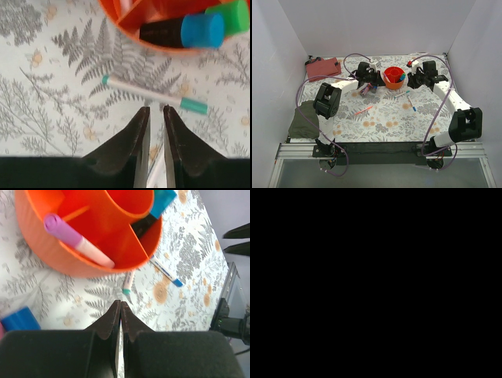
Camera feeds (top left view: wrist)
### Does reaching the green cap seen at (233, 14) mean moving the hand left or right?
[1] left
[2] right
2

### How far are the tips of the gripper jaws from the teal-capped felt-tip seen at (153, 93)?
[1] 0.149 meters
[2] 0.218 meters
1

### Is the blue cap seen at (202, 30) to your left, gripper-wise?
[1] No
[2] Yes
1

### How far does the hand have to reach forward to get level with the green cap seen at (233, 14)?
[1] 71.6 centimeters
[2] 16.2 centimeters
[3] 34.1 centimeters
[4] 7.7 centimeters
4

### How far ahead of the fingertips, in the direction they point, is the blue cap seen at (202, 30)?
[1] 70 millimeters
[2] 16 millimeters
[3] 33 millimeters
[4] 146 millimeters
1

